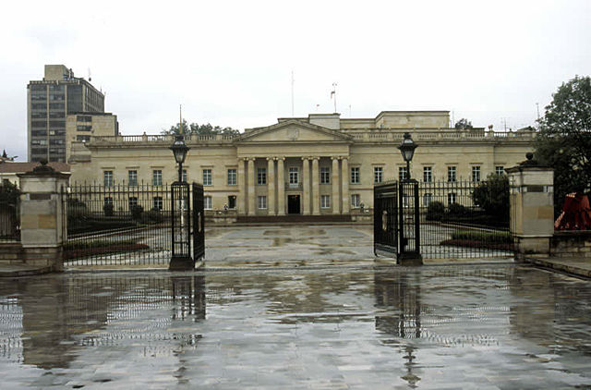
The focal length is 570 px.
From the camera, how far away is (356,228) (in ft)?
139

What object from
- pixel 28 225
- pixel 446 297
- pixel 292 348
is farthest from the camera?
pixel 28 225

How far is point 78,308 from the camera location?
32.0 ft

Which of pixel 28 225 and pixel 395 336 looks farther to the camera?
pixel 28 225

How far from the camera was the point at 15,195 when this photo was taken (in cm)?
1775

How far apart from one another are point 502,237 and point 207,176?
47.4 metres

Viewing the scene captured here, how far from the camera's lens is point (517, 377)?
5.55m

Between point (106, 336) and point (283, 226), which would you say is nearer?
point (106, 336)

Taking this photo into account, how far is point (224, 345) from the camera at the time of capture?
22.7ft

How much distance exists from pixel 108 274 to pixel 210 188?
4995 cm

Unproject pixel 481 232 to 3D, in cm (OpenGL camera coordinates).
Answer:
(737, -148, -2272)

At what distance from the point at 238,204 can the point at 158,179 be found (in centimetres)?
952

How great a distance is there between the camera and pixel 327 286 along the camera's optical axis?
12070 mm

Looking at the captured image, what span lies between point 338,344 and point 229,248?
17.3 metres

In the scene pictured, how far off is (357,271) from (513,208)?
17.2ft

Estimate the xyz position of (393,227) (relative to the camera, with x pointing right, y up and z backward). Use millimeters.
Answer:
(2984, -995, -17406)

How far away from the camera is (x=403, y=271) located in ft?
48.3

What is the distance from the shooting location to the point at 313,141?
62562mm

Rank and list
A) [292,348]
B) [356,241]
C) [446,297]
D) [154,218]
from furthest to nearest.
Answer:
1. [154,218]
2. [356,241]
3. [446,297]
4. [292,348]

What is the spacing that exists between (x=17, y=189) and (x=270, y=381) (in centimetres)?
1462

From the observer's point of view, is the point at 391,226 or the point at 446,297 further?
the point at 391,226

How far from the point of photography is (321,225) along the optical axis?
51.6m

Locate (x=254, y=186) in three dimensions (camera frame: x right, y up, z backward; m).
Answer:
(-4.57, 0.97, -63.75)
